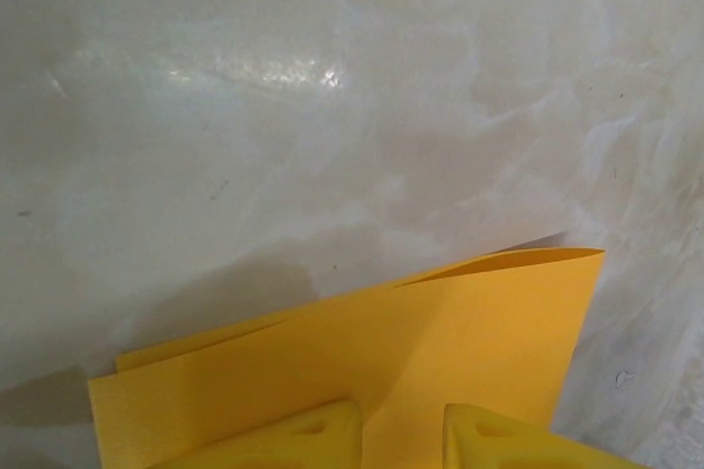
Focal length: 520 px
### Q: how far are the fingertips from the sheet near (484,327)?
Something like 2.6 cm.

